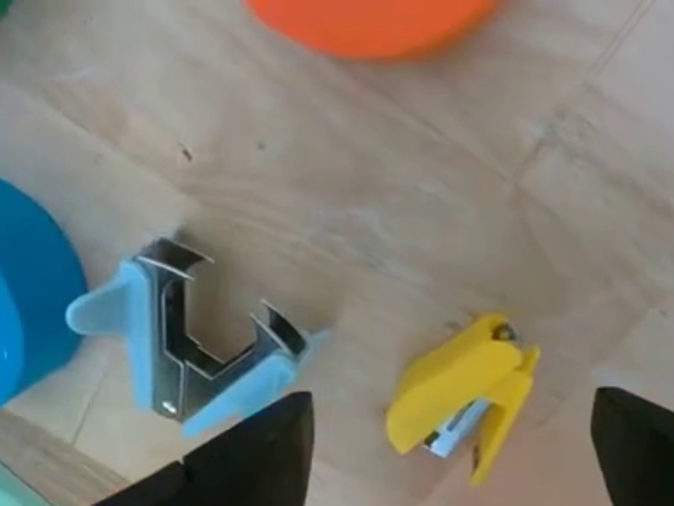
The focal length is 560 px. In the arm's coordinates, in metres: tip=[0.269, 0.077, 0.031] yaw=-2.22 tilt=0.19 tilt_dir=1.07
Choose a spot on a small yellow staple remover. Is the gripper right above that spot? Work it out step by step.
Small yellow staple remover: at (461, 397)
Spot straight below the gripper: (461, 354)
Gap right in the picture ≈ 0.001 m
Gap up in the picture ≈ -0.011 m
Picture right, in the arm's axes = (cos(yaw), sin(yaw)) = (cos(-2.22), sin(-2.22)) = (-0.605, -0.797)
Picture up, in the arm's axes = (-sin(yaw), cos(yaw)) = (0.797, -0.605)
Move = gap right × picture right + gap up × picture up = 0.001 × (-0.605, -0.797) + (-0.011) × (0.797, -0.605) = (-0.009, 0.006) m
Target = tip + move = (0.269, 0.077) + (-0.009, 0.006) = (0.260, 0.083) m
Distance to move = √((-0.009)² + 0.006²) = 0.011 m
Lined up (within 0.02 m)? 0.011 < 0.02, so yes
